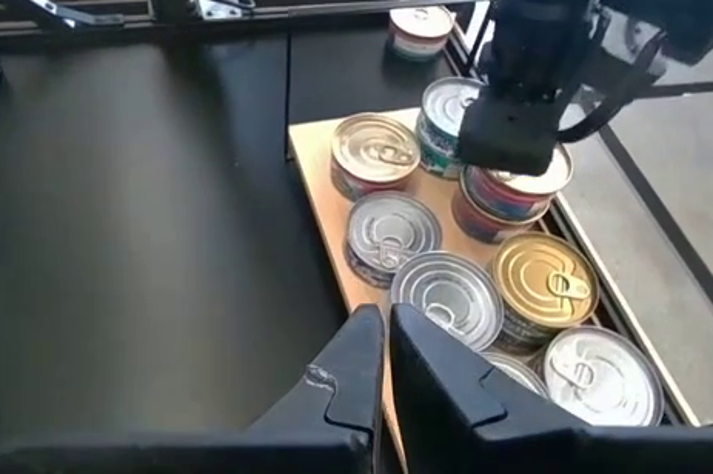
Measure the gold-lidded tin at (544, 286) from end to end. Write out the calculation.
Actual span ~ 9.0 cm
Endpoints: (538, 232), (550, 340)
Span in the image = sqrt((550 - 538)**2 + (340 - 232)**2) = 109 px
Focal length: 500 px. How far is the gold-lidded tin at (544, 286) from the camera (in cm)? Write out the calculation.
Distance = focal length * actual span / span in the image = 500 * 9.0 / 109 = 41.3 cm
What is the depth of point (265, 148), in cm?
57.2
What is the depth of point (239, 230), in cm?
50.9
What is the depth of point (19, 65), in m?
0.60
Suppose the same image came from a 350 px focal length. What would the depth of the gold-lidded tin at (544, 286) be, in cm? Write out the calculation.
Distance = focal length * actual span / span in the image = 350 * 9.0 / 109 = 28.9 cm
